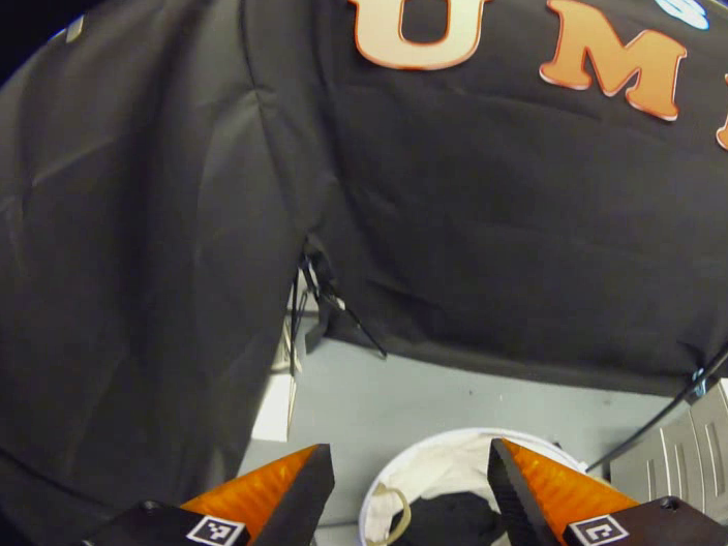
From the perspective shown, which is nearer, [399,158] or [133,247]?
[133,247]

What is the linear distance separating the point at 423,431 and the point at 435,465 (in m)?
0.29

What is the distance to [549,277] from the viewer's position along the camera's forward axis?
2.483ft

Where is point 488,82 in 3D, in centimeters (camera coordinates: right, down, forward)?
(23.4, -45.8, 54.1)

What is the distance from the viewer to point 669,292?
0.63 meters

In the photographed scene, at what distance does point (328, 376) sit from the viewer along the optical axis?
100.2 cm

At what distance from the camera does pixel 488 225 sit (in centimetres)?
74.4

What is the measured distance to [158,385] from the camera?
0.56 metres

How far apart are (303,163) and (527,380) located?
1.03 m

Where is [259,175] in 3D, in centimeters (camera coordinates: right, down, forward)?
(-28.2, -29.6, 81.5)

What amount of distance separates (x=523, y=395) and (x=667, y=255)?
674 millimetres

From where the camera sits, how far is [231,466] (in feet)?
2.45

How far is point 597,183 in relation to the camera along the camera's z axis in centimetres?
57.5

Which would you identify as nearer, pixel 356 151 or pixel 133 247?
pixel 133 247

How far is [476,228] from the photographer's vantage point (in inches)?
29.87

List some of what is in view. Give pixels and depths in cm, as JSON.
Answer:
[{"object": "black garment", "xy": [446, 543], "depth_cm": 58.4}, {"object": "round white laundry hamper", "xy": [412, 468], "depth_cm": 51.7}]

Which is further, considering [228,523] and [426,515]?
[426,515]

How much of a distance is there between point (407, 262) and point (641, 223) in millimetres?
631
